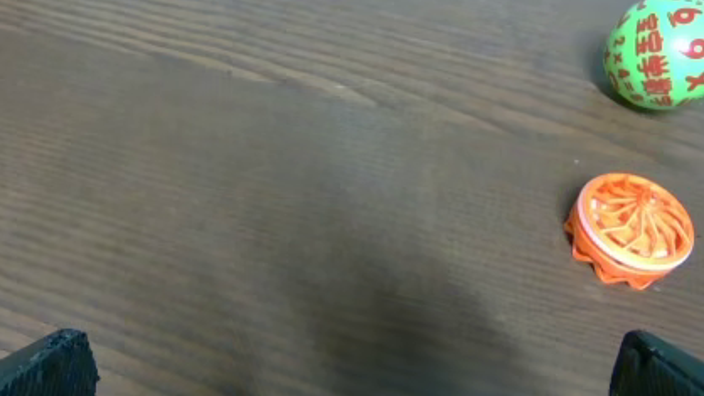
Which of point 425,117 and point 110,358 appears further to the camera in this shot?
point 425,117

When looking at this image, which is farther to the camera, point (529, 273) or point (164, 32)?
point (164, 32)

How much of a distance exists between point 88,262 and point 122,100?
103mm

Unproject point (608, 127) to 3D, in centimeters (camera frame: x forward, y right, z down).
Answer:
(32.1, 15.1, -4.2)

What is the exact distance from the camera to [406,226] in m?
0.264

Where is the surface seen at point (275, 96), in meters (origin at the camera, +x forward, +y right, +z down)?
(0.309, -0.044, -0.058)

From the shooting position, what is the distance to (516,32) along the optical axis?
0.370 m

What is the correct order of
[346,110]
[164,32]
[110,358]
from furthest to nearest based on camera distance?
[164,32] → [346,110] → [110,358]

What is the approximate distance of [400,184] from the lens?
27.9 centimetres

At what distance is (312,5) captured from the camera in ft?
1.205

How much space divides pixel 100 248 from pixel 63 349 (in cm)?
16.6

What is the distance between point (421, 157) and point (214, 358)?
0.145m

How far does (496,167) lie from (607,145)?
72 millimetres

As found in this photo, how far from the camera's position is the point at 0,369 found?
0.250 ft

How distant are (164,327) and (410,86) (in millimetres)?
192

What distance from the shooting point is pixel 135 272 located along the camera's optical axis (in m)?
0.235

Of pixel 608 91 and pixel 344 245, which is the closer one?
pixel 344 245

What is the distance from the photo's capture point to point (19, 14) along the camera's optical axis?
13.09 inches

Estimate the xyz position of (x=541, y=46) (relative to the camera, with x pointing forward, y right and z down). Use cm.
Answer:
(36.3, 12.7, -10.2)

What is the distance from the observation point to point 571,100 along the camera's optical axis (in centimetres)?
33.3

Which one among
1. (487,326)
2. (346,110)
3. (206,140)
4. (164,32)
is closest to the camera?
(487,326)

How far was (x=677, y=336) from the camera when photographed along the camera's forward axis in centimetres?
24.2

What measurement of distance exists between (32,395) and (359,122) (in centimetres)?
24.0
